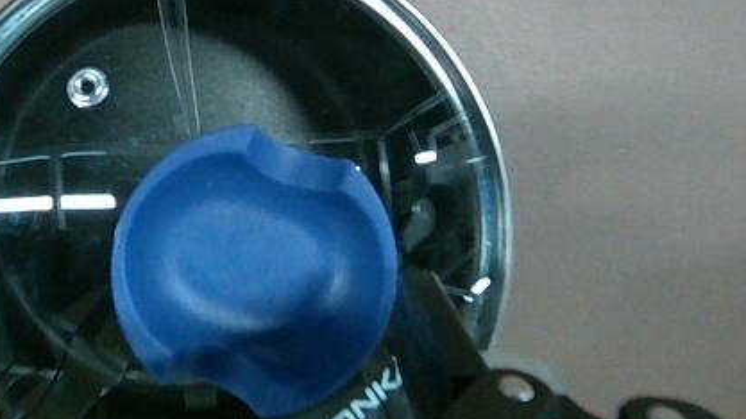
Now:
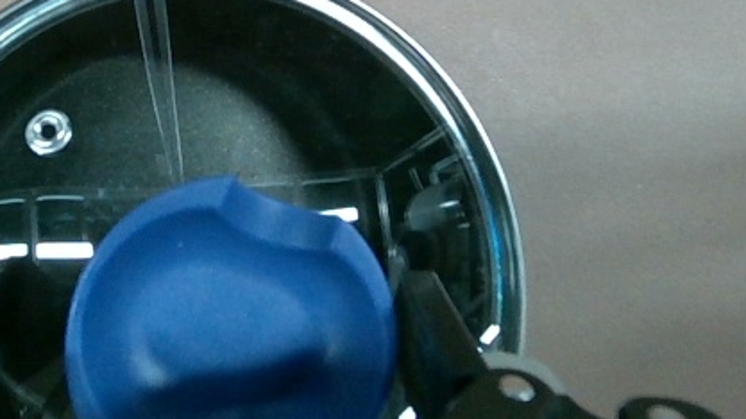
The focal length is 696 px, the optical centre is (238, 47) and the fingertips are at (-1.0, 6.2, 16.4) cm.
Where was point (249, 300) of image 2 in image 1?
[268, 235]
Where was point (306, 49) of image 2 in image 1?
[316, 18]
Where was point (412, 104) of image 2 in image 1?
[414, 71]
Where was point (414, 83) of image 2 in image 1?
[416, 51]
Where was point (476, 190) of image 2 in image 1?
[471, 152]
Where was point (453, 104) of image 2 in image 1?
[452, 71]
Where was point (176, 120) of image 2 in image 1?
[192, 83]
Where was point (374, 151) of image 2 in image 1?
[377, 114]
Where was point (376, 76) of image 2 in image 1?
[381, 43]
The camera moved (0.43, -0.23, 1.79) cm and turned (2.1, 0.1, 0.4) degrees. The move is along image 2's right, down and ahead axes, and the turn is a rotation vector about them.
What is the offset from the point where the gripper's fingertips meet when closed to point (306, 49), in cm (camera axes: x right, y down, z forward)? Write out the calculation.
Same point in image 1: (316, 18)
Lens distortion: small
Without the rotation = (316, 18) rotated by (-2.1, -0.1, -0.4) degrees = (315, 43)
Disparity in x = 315 - 306 = 9 px, too small to triangulate
Estimated depth ≈ 21.9 cm
Right of the camera = (x - centre x) · depth / focal length = (306 - 238) · 21.9 / 696 = 2.1 cm
Down from the camera = (y - centre y) · depth / focal length = (49 - 47) · 21.9 / 696 = 0.1 cm
Offset = (right, down, depth) - fingertips = (2.1, 0.1, 21.9) - (-1.0, 6.2, 16.4) = (3.1, -6.1, 5.5) cm
Is that point where the fingertips would close? no
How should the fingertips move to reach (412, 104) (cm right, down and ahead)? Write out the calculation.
Same point in image 1: (414, 71)
Lens distortion: small
Without the rotation = (414, 71) rotated by (-2.1, -0.1, -0.4) degrees = (413, 95)
Disparity in y = 95 - 104 = -9 px, too small to triangulate
Estimated depth ≈ 19.8 cm
Right of the camera = (x - centre x) · depth / focal length = (412 - 238) · 19.8 / 696 = 5.0 cm
Down from the camera = (y - centre y) · depth / focal length = (104 - 47) · 19.8 / 696 = 1.6 cm
Offset = (right, down, depth) - fingertips = (5.0, 1.6, 19.8) - (-1.0, 6.2, 16.4) = (6.0, -4.6, 3.4) cm
Is that point where the fingertips would close? no
